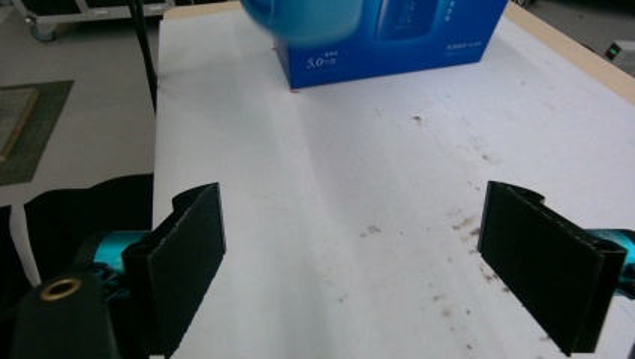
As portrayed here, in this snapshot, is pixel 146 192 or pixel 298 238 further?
pixel 146 192

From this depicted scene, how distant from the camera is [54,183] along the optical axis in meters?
1.064

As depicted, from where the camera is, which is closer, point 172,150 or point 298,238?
point 298,238

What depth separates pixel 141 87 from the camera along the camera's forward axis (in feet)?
4.582

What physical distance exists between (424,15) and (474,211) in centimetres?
21.0

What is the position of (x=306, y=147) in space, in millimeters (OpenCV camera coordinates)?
(-10, -30, 308)

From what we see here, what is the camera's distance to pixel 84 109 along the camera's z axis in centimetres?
130.1

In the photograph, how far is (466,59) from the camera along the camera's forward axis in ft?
1.310

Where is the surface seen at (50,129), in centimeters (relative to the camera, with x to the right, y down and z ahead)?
(-101.2, -18.8, 122.4)

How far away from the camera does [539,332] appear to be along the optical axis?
20.5cm

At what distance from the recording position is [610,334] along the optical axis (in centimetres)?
20.5

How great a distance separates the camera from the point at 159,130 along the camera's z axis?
321 millimetres

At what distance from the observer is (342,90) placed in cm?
36.6

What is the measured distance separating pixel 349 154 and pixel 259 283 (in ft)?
0.465

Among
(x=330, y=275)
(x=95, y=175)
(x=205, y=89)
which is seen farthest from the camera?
(x=95, y=175)

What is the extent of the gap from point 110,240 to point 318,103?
296 mm

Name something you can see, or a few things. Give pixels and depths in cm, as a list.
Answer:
- blue box (390,45): 35.4 cm
